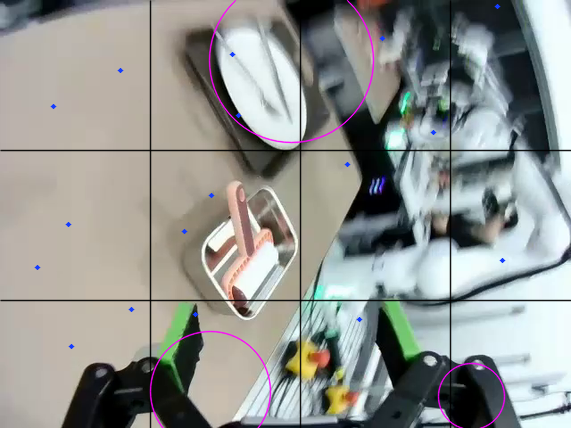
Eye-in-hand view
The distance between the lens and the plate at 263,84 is 0.609 meters.
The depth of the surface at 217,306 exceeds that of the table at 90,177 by 0.094 meters.
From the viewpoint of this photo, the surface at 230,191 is 0.389 meters away.
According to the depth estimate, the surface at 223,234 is 0.435 meters from the camera.
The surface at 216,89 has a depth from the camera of 0.500 meters.
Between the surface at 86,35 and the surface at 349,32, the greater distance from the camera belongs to the surface at 349,32.
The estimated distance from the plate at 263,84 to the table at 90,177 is 0.405 meters.
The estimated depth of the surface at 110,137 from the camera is 0.348 meters.
